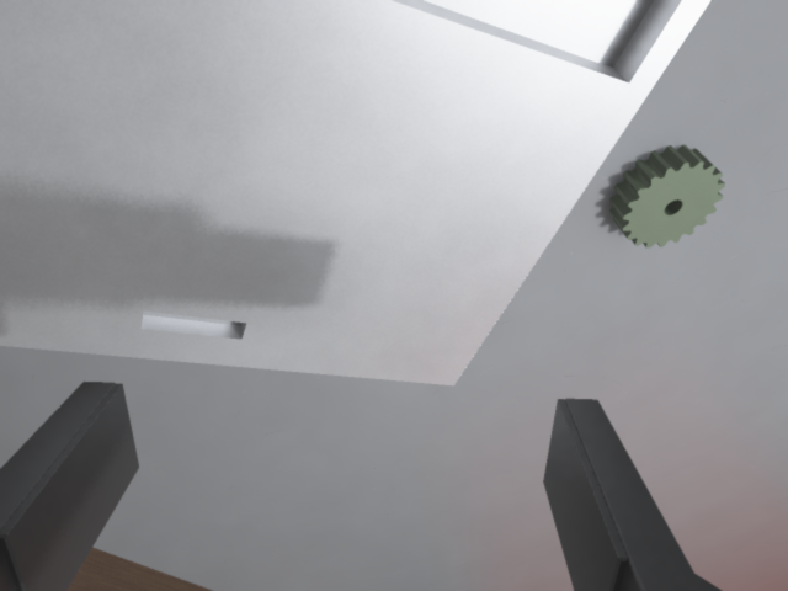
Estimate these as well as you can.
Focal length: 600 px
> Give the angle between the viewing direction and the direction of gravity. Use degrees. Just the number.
46
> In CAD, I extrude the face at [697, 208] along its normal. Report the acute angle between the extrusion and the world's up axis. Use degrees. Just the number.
0
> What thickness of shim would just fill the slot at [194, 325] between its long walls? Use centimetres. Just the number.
0.8
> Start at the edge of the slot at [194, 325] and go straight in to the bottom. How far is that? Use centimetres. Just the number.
0.6
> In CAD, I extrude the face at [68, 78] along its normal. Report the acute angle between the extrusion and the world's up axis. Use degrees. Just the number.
0
